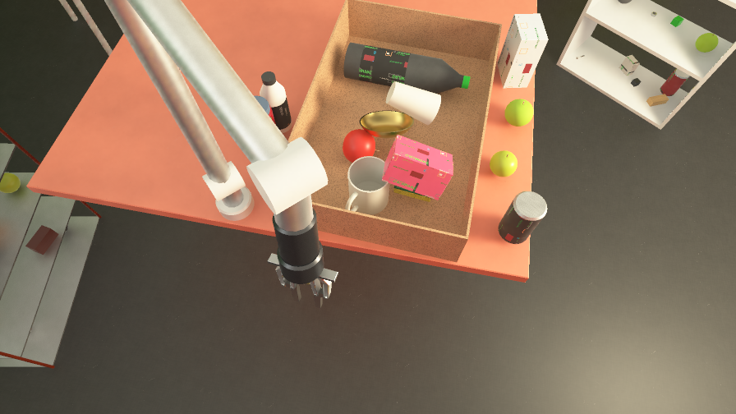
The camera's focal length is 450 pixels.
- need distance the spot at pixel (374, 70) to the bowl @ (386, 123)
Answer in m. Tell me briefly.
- The distance separating the spot at pixel (374, 70) and the bowl @ (386, 123) is roughly 0.152 m.
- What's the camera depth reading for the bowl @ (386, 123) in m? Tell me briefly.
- The z-distance from the camera to the bowl @ (386, 123) is 1.069 m.
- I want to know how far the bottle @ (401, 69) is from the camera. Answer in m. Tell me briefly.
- Seen from the camera, the bottle @ (401, 69) lies at a depth of 1.107 m.
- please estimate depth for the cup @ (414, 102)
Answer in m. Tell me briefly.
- The cup @ (414, 102) lies at roughly 0.997 m from the camera.
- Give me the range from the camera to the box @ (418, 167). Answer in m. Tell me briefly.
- The estimated depth of the box @ (418, 167) from the camera is 0.872 m.
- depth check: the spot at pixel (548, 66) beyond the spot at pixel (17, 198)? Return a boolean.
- true
